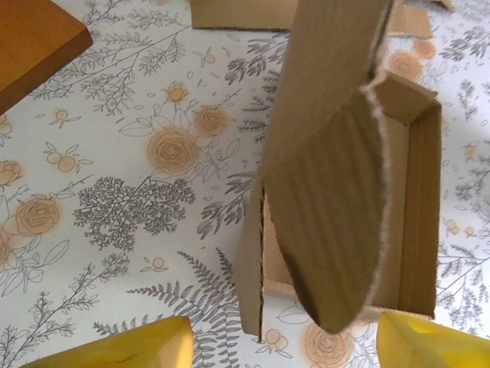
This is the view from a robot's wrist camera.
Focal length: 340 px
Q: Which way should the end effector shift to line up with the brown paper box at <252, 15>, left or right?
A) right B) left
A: B)
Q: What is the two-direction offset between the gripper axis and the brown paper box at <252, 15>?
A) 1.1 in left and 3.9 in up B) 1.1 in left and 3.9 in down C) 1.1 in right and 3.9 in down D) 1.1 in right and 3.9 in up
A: A)
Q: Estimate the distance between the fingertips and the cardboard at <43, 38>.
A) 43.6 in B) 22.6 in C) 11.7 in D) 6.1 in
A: C)
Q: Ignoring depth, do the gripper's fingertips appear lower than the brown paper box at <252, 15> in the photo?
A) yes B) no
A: A)
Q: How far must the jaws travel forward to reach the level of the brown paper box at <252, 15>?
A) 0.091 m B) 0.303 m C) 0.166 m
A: B)
